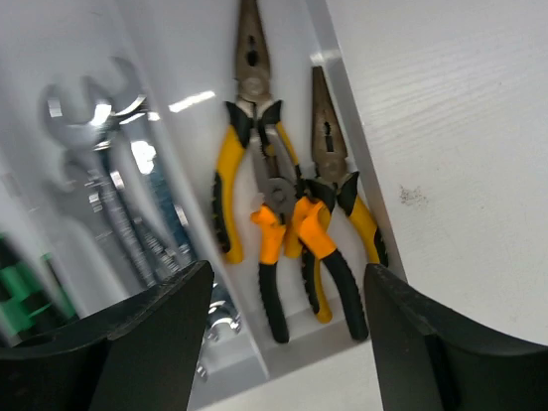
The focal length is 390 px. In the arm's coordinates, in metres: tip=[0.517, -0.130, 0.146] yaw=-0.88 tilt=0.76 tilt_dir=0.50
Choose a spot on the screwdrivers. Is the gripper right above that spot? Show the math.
Screwdrivers: at (13, 281)
Going straight down, the gripper lands at: (267, 235)
Gap right in the image: about -0.147 m
Gap up in the image: about -0.025 m
Image right, in the arm's axes = (cos(yaw), sin(yaw)) = (cos(-0.88), sin(-0.88)) = (0.637, -0.771)
Image up, in the arm's axes = (-sin(yaw), cos(yaw)) = (0.771, 0.637)
Move = gap right * image right + gap up * image up = -0.147 * (0.637, -0.771) + (-0.025) * (0.771, 0.637) = (-0.113, 0.097) m
Goal = tip + move = (0.517, -0.130) + (-0.113, 0.097) = (0.404, -0.033) m
Length of the move = sqrt((-0.113)^2 + 0.097^2) = 0.149 m
Lined up (within 0.02 m)? 0.149 >= 0.02, so no
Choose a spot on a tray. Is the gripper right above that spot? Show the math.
Tray: at (356, 122)
Going straight down, the gripper lands at: (267, 235)
Gap right in the image: about 0.057 m
Gap up in the image: about 0.069 m
Image right, in the arm's axes = (cos(yaw), sin(yaw)) = (cos(-0.88), sin(-0.88)) = (0.637, -0.771)
Image up, in the arm's axes = (-sin(yaw), cos(yaw)) = (0.771, 0.637)
Move = gap right * image right + gap up * image up = 0.057 * (0.637, -0.771) + 0.069 * (0.771, 0.637) = (0.090, 0.000) m
Goal = tip + move = (0.517, -0.130) + (0.090, 0.000) = (0.607, -0.130) m
Length of the move = sqrt(0.090^2 + 0.000^2) = 0.090 m
Lined up (within 0.02 m)? 0.090 >= 0.02, so no
